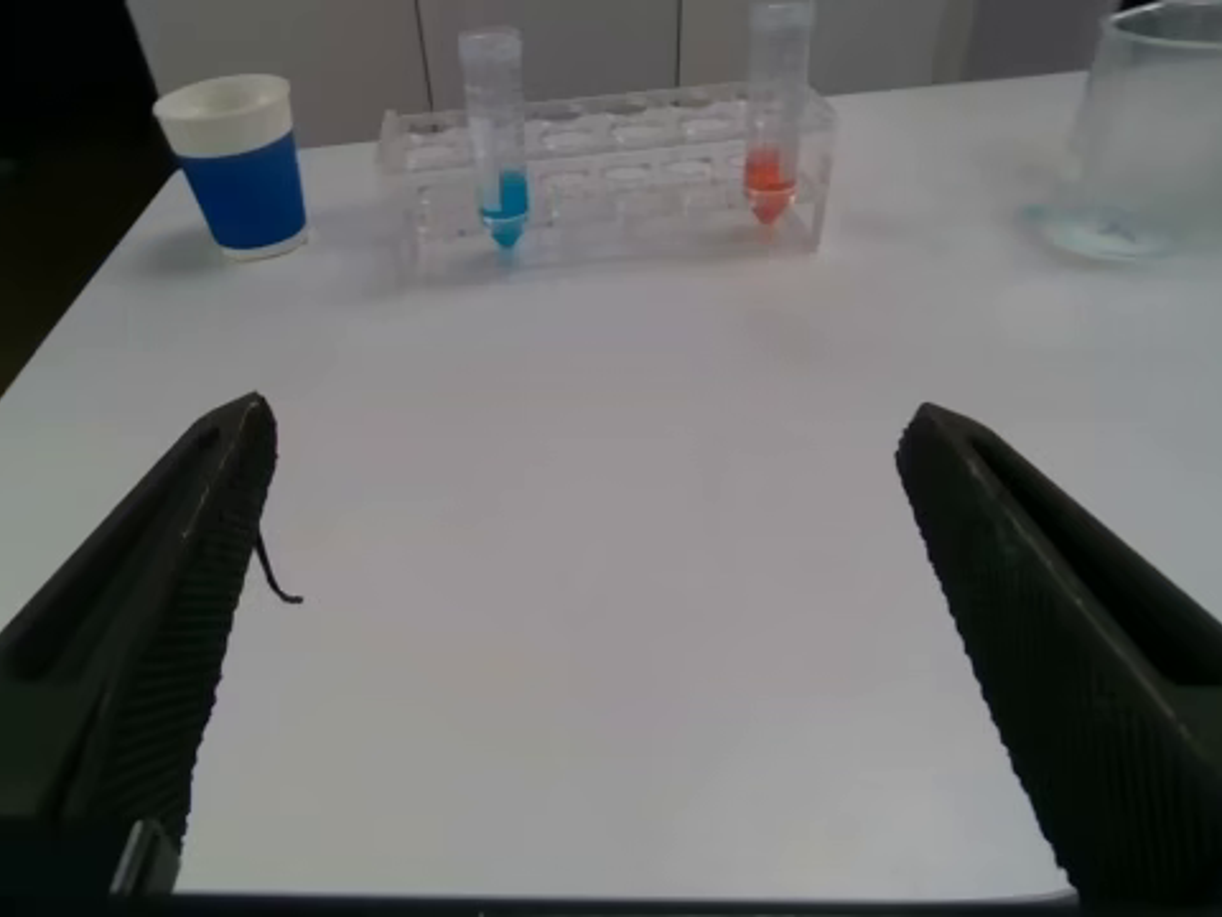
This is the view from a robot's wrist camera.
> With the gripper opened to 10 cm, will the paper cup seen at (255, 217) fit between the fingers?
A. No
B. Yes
B
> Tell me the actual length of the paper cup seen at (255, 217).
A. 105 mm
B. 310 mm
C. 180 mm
A
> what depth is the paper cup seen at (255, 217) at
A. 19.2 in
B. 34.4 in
A
